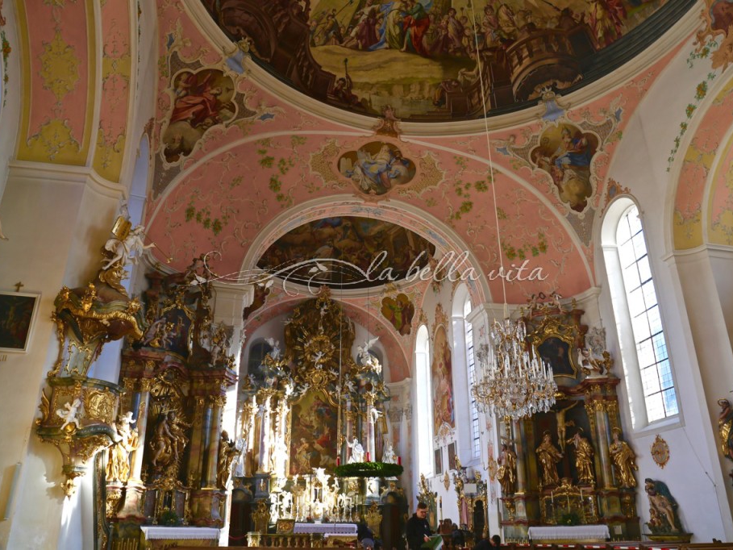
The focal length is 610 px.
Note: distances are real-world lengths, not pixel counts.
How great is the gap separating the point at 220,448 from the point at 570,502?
764cm

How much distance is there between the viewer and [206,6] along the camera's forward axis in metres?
11.0

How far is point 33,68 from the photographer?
8.44 metres

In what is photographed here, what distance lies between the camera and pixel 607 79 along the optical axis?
1257cm

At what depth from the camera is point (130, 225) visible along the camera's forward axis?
8.89 meters

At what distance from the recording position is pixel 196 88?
39.5 feet

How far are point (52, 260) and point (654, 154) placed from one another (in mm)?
11050

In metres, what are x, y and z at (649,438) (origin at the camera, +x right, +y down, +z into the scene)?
(5.58, 3.22, 12.10)

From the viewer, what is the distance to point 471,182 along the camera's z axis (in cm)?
1506

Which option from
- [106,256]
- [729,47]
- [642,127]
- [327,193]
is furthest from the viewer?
[327,193]

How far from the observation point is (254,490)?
62.1ft

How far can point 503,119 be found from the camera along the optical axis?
1377 centimetres

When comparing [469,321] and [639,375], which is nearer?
[639,375]

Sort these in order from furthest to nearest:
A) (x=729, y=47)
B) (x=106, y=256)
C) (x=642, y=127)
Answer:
(x=642, y=127) → (x=729, y=47) → (x=106, y=256)

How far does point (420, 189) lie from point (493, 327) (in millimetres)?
5208

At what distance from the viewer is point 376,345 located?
75.6ft

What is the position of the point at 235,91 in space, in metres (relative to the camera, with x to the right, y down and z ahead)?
(-2.68, -3.74, 12.48)

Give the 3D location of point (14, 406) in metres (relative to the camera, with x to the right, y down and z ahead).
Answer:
(-4.26, 1.59, 7.40)

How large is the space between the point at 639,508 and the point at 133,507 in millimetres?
9694

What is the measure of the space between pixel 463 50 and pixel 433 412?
11.4 m

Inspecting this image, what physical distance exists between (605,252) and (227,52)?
920 cm

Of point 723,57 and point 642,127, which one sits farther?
point 642,127

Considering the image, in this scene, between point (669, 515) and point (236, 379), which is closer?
point (669, 515)
